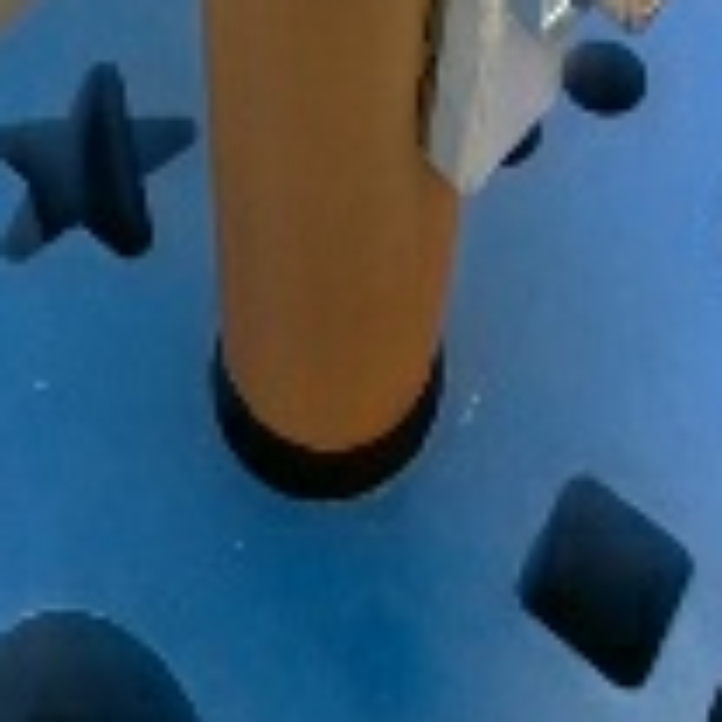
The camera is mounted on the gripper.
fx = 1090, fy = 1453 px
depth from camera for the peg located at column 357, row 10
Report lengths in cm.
12.3 cm.

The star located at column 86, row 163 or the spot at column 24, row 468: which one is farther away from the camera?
The star located at column 86, row 163.

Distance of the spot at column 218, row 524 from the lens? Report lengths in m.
0.191 m.

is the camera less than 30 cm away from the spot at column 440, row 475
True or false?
True.

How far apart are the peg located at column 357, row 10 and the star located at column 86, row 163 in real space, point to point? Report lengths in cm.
14.1 cm.

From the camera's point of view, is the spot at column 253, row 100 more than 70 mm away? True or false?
True.

